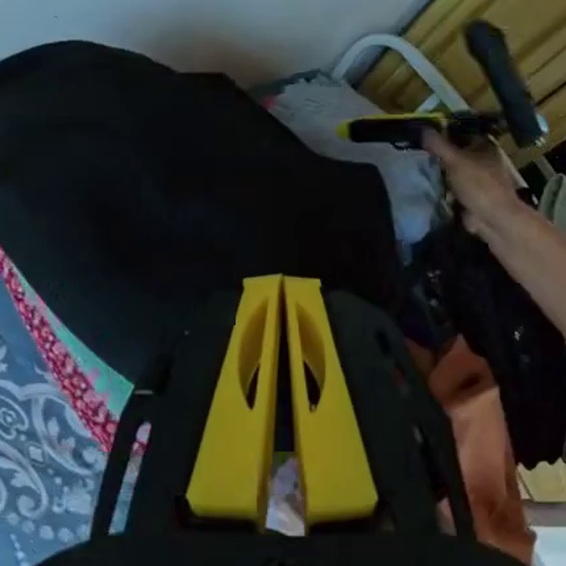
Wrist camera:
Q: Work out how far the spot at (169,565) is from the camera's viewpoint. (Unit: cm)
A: 4.6 centimeters
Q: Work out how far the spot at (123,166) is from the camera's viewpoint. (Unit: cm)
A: 42.2 centimeters
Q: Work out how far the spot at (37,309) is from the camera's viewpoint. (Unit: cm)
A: 58.8 centimeters
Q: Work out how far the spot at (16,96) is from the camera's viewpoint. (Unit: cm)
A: 37.1 centimeters
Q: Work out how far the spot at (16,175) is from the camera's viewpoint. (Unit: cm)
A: 36.8 centimeters
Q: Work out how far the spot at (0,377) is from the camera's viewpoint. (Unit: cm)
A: 63.7 centimeters
